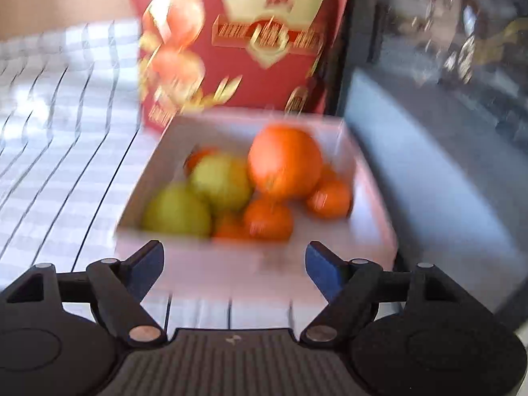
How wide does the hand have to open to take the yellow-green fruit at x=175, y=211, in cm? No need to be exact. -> 5
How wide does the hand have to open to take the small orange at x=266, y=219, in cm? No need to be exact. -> 4
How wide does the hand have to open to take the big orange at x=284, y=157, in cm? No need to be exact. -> 7
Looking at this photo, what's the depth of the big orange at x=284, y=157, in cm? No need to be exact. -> 24
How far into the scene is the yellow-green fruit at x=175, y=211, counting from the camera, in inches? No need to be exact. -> 9
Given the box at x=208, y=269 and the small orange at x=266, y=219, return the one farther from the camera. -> small orange
